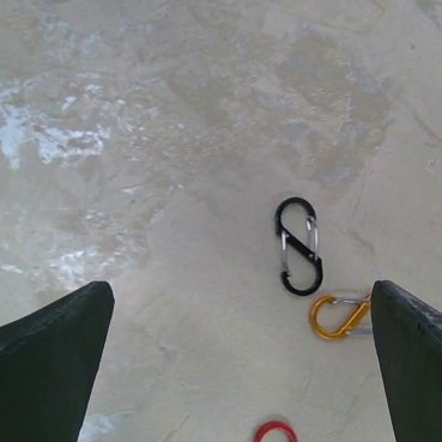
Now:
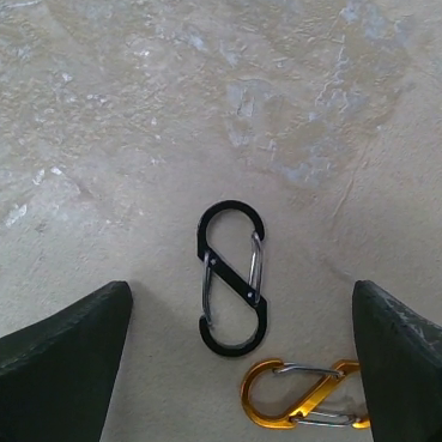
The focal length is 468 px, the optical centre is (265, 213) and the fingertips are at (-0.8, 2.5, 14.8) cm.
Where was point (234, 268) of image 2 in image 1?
[299, 239]
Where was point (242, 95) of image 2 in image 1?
[292, 131]
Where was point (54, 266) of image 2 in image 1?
[184, 247]
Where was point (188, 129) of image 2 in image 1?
[261, 155]
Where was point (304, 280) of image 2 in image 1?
[341, 246]
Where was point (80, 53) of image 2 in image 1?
[189, 110]
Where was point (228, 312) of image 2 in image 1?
[298, 267]
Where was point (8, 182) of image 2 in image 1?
[150, 195]
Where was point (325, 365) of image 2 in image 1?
[359, 298]
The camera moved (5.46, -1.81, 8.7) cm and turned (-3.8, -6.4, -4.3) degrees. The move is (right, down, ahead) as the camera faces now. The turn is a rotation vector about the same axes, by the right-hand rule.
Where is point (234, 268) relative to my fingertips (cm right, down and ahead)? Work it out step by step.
In image 1: (299, 239)
Lens distortion: small
Corrected for the turn = (299, 239) rotated by (3.8, 6.4, 4.3) degrees = (351, 213)
Shift in x = 351 - 234 = 117 px
Pixels from centre = 351 - 265 = 86 px
Depth = (focal length · move right - pixels from centre · move ahead) / shift = (468 · 5.46 - 86 · 8.7) / 117 = (2555.28 - 748.2) / 117 = 1807.08 / 117 = 15.4 cm
Right of the camera = (x - centre x) · depth / focal length = (234 - 265) · 15.4 / 468 = -1.0 cm
Down from the camera = (y - centre y) · depth / focal length = (268 - 213) · 15.4 / 468 = 1.8 cm
From the fingertips = (right, down, depth) - fingertips = (-1.0, 1.8, 15.4) - (-0.8, 2.5, 14.8) = (-0.2, -0.7, 0.6) cm
Between the fingers? maybe
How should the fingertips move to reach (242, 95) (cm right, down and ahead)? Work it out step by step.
In image 1: (292, 131)
Lens distortion: small
Corrected for the turn = (292, 131) rotated by (3.8, 6.4, 4.3) degrees = (353, 102)
Shift in x = 353 - 242 = 111 px
Pixels from centre = 353 - 265 = 88 px
Depth = (focal length · move right - pixels from centre · move ahead) / shift = (468 · 5.46 - 88 · 8.7) / 111 = (2555.28 - 765.6) / 111 = 1789.68 / 111 = 16.1 cm
Right of the camera = (x - centre x) · depth / focal length = (242 - 265) · 16.1 / 468 = -0.8 cm
Down from the camera = (y - centre y) · depth / focal length = (95 - 213) · 16.1 / 468 = -4.1 cm
From the fingertips = (right, down, depth) - fingertips = (-0.8, -4.1, 16.1) - (-0.8, 2.5, 14.8) = (0.0, -6.6, 1.3) cm
Between the fingers? no
